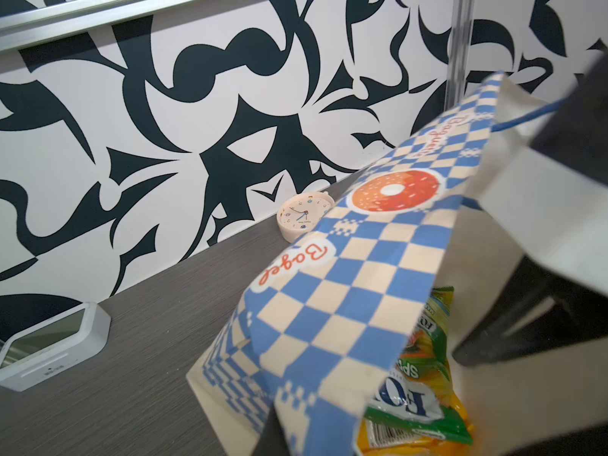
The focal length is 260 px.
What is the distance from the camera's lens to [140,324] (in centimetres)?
44.1

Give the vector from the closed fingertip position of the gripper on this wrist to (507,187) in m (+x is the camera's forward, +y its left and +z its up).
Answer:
(-0.018, -0.064, 0.059)

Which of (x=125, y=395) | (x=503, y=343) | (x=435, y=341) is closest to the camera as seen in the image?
(x=503, y=343)

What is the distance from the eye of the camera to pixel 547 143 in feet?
0.224

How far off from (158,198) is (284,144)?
11.36 inches

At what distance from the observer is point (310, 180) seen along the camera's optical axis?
654 mm

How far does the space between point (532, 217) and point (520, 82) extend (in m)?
0.774

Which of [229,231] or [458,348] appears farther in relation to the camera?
[229,231]

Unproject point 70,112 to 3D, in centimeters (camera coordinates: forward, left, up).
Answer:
(39.0, 37.0, 17.2)

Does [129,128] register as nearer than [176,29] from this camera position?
No

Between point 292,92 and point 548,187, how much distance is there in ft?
1.809

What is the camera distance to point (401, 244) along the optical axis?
83 millimetres

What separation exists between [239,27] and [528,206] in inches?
20.99

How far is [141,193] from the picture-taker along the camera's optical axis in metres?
0.489

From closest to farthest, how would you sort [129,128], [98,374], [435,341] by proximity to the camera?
[435,341]
[98,374]
[129,128]

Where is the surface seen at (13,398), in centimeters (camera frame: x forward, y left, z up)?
(38.6, 43.8, -23.9)

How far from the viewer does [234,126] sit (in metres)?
0.516

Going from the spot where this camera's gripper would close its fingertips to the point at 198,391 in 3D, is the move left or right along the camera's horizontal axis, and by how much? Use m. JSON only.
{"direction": "left", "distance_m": 0.031}

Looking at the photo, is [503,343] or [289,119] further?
[289,119]

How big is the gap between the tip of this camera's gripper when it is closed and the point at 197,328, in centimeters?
37.0

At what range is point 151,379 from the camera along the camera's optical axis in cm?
36.3

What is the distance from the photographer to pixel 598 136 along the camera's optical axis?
0.058 metres

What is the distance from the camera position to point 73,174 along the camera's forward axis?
0.426 metres

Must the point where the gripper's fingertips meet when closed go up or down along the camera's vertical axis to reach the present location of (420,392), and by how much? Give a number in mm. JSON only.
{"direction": "down", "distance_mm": 96}

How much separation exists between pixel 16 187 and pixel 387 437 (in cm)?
61.0

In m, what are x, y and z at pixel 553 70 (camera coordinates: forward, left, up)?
(0.543, -0.539, 0.318)

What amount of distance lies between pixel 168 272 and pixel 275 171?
31.0cm
